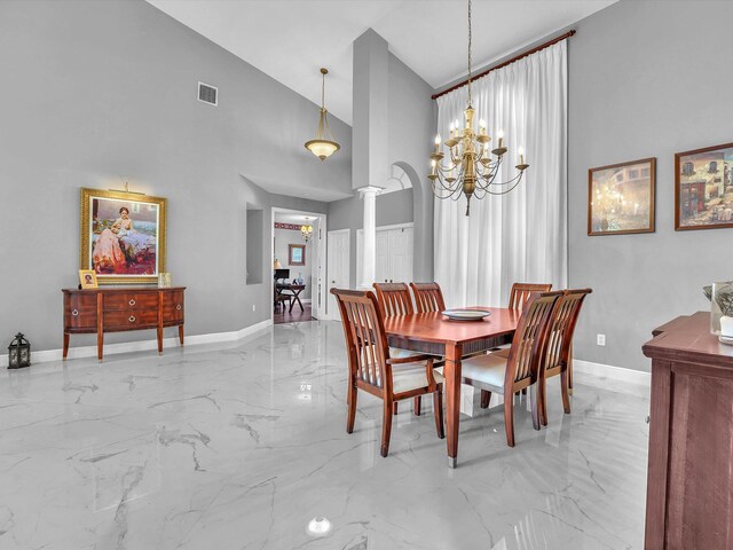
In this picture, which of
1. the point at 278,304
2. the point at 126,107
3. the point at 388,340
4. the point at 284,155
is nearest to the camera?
the point at 388,340

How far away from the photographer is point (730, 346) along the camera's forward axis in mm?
1031

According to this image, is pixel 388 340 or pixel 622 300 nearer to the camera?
pixel 388 340

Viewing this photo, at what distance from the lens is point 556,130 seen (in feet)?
13.3

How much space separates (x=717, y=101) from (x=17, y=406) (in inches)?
244

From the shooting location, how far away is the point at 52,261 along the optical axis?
4.01m

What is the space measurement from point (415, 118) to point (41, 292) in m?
5.11

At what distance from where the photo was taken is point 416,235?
5.62 meters

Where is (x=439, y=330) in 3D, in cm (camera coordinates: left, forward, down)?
(-44, 221, 34)

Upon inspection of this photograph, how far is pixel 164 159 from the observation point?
186 inches

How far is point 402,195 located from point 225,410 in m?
4.69

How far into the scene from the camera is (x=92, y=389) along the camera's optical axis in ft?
10.4

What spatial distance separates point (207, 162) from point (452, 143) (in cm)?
374

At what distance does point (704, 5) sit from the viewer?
3.16m

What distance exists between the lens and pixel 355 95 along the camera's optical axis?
4617 millimetres

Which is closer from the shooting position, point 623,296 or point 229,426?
point 229,426

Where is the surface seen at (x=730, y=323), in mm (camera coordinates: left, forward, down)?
(-1057, 1057, 141)

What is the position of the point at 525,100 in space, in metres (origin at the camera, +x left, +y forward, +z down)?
(-1.90, 4.35, -2.09)

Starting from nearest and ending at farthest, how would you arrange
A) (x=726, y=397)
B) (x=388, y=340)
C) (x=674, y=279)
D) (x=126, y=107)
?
(x=726, y=397), (x=388, y=340), (x=674, y=279), (x=126, y=107)

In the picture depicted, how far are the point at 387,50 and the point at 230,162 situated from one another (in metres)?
2.66

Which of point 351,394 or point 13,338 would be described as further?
point 13,338

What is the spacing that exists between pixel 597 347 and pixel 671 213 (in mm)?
1463

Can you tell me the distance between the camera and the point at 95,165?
425 cm
